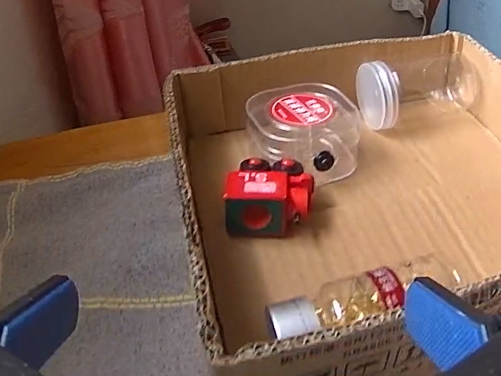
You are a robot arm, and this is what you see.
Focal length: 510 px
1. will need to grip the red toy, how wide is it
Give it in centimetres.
about 5.1 cm
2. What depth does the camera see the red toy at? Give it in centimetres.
about 28.8 cm
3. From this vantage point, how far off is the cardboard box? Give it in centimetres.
about 33.7 cm
